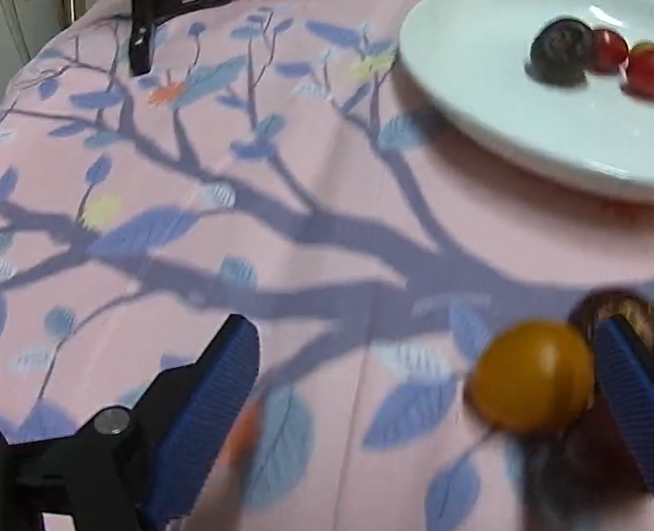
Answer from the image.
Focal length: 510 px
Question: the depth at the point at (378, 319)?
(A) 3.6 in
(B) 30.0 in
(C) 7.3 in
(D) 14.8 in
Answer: C

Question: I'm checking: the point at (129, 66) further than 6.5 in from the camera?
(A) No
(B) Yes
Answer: B

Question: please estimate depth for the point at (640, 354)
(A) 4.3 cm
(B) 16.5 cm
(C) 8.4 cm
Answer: C

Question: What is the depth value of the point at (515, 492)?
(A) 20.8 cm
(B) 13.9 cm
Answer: B

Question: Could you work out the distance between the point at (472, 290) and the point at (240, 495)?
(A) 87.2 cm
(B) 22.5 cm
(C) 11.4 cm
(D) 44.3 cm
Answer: C

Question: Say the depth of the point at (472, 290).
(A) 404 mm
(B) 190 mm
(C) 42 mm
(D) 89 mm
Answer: B

